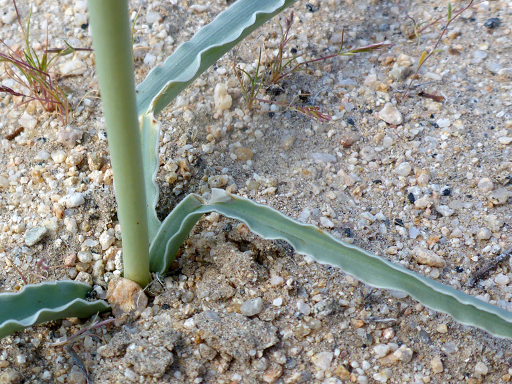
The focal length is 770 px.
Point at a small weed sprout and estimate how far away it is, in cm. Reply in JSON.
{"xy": [287, 70], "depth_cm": 33.9}
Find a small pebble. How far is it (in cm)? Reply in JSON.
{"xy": [125, 297], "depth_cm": 27.3}
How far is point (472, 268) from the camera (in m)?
0.28
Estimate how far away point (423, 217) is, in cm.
29.5
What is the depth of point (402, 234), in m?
0.29
